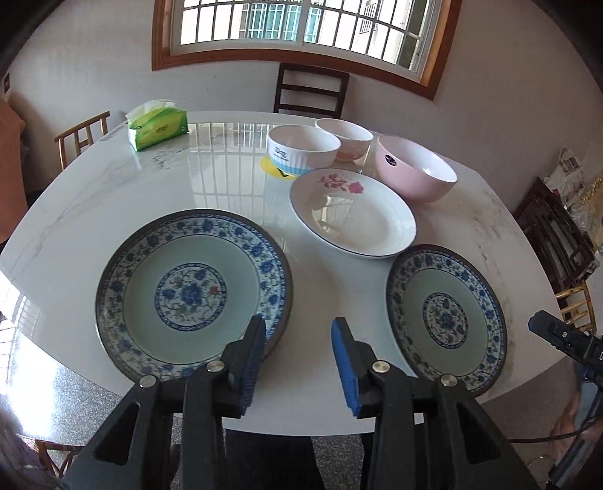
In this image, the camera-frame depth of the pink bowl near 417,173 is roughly 0.274 m.
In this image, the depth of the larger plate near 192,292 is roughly 0.199 m.
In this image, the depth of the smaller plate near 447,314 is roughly 0.224 m.
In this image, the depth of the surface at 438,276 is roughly 0.256 m.
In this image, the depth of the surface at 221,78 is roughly 0.837 m.
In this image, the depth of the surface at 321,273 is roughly 0.239 m.
